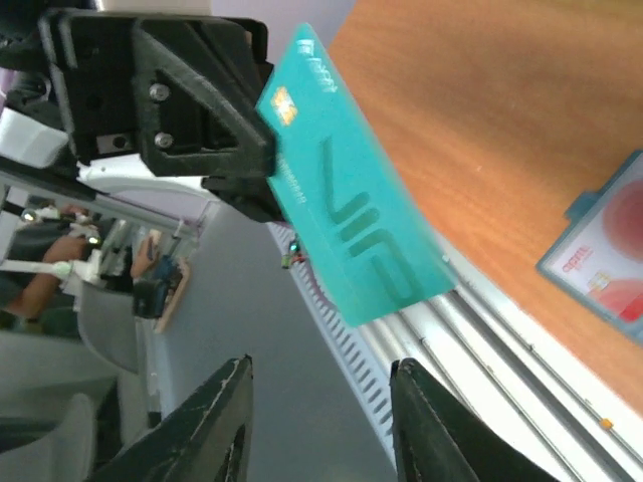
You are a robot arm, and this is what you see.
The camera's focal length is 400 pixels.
(1) Tell me how long the teal credit card is, end to end. I need it in inches.
Solution: Best guess, 3.3 inches.
(2) For this image, determine the depth of the teal credit card. I need it in inches.
Solution: The teal credit card sits about 4.5 inches away.
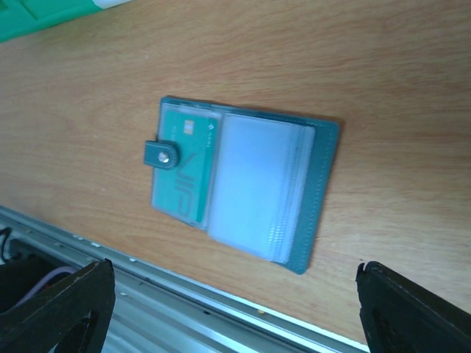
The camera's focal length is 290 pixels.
(3) For this image, determine the depth of the card holder at column 246, row 176. I need it in inches.
Solution: The card holder at column 246, row 176 sits about 8.1 inches away.
